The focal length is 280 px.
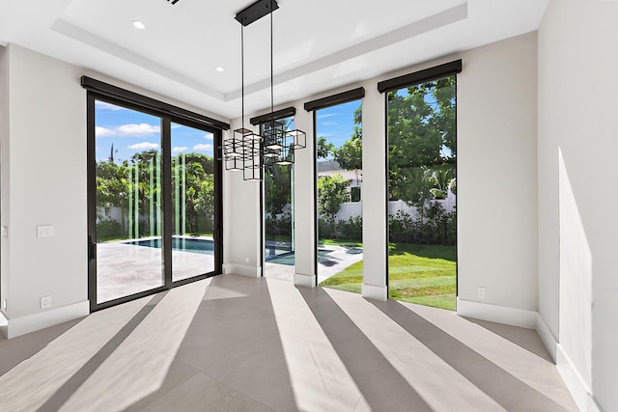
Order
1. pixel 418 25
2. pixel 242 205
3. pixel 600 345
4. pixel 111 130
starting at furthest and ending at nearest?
pixel 242 205 → pixel 111 130 → pixel 418 25 → pixel 600 345

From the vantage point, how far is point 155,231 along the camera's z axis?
4.26 meters

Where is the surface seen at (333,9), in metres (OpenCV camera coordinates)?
(0.23, -1.85, 2.61)

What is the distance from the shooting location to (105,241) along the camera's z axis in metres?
3.62

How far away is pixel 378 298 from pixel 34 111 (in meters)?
4.47

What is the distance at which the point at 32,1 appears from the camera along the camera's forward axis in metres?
2.26

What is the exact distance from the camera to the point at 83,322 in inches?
120

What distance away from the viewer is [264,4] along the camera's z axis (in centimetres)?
249

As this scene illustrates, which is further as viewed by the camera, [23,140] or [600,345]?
[23,140]

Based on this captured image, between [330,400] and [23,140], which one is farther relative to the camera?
[23,140]

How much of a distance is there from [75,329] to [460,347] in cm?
374

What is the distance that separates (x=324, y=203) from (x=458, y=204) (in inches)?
73.6

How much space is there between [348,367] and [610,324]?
1.58 m

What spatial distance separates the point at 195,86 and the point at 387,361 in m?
4.18

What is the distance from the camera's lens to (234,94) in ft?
14.4

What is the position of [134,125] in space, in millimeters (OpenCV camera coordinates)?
(-2483, -1142, 3961)

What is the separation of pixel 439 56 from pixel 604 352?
3021 mm

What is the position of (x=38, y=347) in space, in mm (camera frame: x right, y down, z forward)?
(-2431, 1274, 2496)

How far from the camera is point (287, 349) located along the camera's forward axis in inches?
96.0

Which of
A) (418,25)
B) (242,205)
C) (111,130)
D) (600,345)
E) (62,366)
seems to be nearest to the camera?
(600,345)

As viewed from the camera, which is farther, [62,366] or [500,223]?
[500,223]

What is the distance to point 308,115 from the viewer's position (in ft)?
14.2

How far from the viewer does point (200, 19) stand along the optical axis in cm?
273
